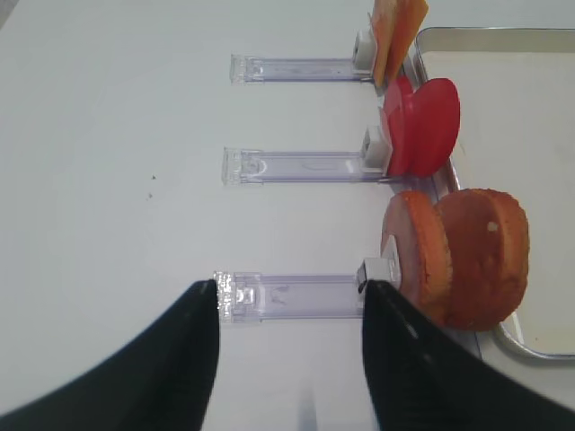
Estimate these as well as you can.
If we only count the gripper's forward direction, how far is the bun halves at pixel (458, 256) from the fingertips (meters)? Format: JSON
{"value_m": 0.150}
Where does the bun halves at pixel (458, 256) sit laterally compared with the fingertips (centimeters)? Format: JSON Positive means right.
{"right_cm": 11.2}
